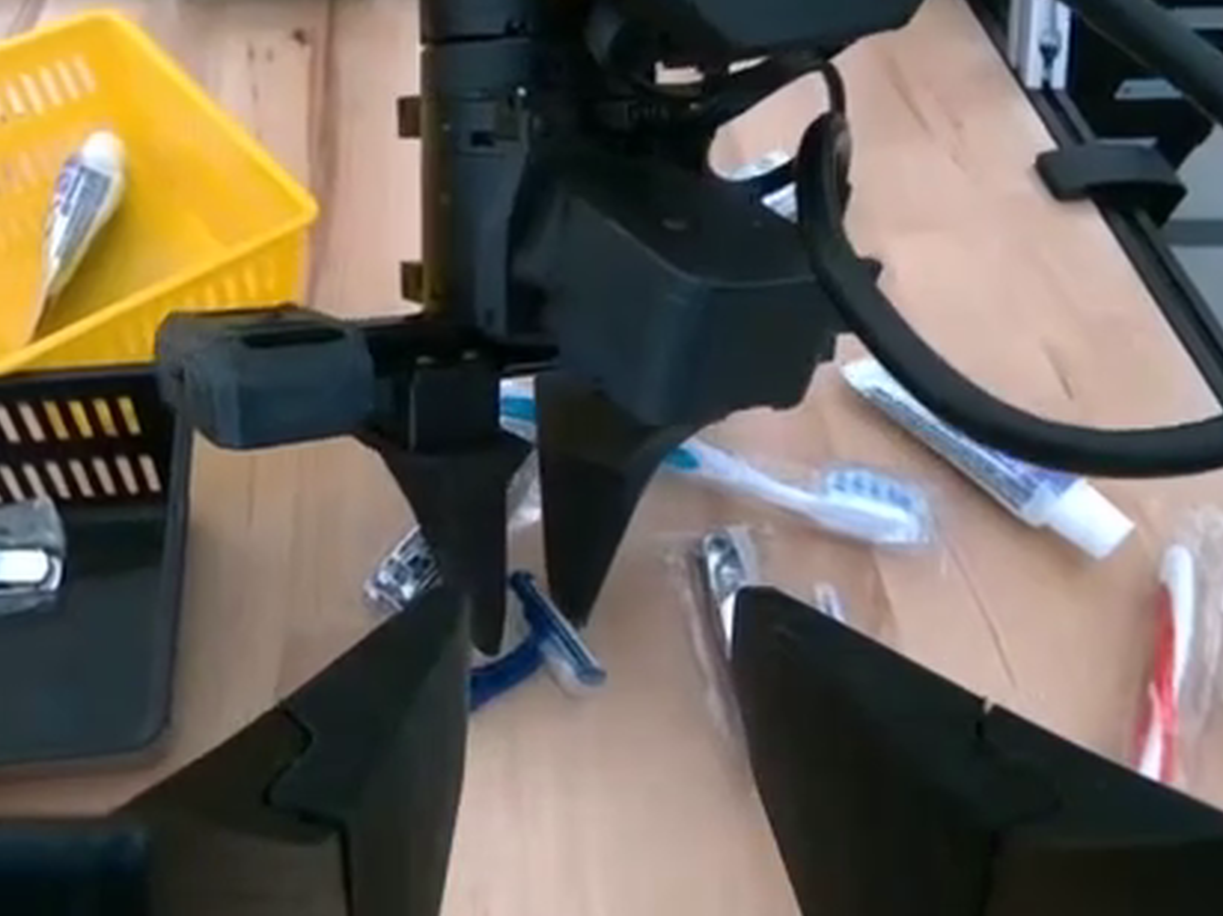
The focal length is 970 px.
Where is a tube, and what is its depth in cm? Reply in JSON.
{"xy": [1057, 504], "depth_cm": 30.0}
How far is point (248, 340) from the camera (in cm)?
18.7
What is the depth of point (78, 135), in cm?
37.7
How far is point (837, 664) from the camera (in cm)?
8.3
